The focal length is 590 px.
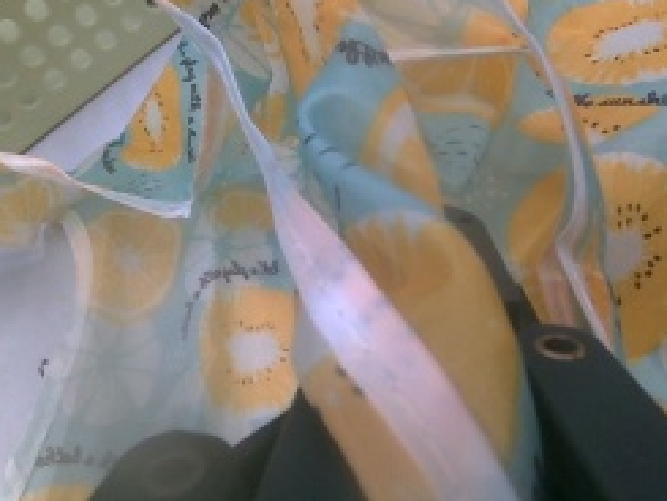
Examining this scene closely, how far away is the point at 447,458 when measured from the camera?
2.39 inches

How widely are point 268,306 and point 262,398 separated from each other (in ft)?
0.10

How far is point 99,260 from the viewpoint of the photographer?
224mm

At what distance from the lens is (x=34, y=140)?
0.29 meters

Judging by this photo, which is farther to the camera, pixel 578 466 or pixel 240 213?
pixel 240 213

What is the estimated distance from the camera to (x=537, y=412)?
0.07 m

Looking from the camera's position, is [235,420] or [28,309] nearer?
[235,420]

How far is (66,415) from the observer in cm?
20.7

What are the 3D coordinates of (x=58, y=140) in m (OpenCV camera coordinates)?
(-0.132, -0.053, 0.290)

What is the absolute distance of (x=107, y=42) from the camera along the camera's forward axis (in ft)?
0.92

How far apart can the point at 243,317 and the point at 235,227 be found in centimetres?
3.5

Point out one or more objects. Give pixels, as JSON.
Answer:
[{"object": "fabric", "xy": [641, 99]}]

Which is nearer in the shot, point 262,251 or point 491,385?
point 491,385

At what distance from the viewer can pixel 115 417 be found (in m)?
0.20

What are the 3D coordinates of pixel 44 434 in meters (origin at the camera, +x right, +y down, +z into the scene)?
(-0.097, 0.062, 0.209)

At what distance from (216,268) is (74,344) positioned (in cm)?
5.7

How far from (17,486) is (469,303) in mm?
194

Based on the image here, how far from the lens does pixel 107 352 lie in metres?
0.21
